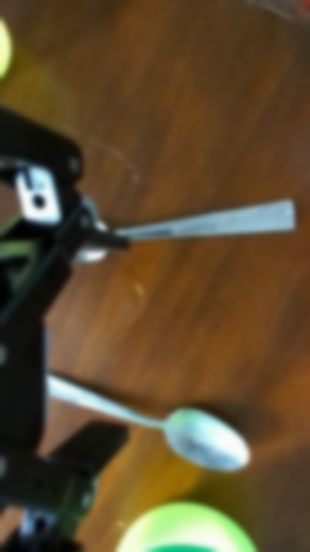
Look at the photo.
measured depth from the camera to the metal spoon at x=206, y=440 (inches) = 8.0
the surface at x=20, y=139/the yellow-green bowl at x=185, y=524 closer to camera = surface at x=20, y=139
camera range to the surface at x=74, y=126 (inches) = 8.6
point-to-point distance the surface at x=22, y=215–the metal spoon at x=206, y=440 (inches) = 6.8
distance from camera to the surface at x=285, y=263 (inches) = 8.2
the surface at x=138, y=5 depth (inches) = 8.3
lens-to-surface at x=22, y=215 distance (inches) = 4.6
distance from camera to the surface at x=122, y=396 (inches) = 8.7
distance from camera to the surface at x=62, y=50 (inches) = 8.5
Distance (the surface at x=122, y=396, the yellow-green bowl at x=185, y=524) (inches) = 3.2
